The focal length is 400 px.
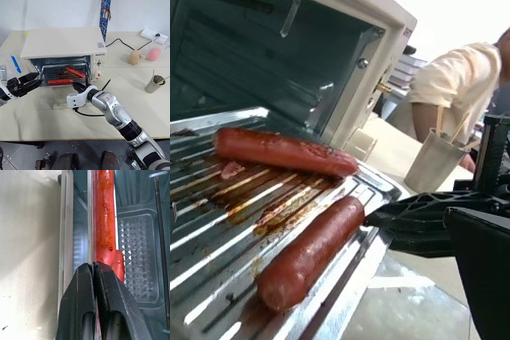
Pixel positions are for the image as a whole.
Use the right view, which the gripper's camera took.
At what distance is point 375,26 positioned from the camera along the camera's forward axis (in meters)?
0.312

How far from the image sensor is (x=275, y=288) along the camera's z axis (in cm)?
16.6

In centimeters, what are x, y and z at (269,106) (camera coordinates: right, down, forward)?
(-6.6, -5.9, 37.0)

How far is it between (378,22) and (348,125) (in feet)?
0.314

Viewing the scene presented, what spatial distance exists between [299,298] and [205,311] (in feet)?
0.134

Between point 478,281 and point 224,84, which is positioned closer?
point 478,281

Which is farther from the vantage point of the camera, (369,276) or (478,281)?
(369,276)

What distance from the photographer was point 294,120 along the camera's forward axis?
1.207 feet

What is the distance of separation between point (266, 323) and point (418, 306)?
20.7 centimetres

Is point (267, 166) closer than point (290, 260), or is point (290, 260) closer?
point (290, 260)

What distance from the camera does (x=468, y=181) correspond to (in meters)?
0.280

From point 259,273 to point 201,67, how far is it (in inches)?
9.85

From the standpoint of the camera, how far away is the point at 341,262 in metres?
0.216

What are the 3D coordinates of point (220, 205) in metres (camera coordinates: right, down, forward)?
(-0.069, 0.021, 0.223)

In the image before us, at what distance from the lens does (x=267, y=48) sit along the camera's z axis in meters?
0.348

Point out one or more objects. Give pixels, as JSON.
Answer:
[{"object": "person", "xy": [487, 69]}]

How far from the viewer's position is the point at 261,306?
17.1cm

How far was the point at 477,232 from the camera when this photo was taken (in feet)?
0.303
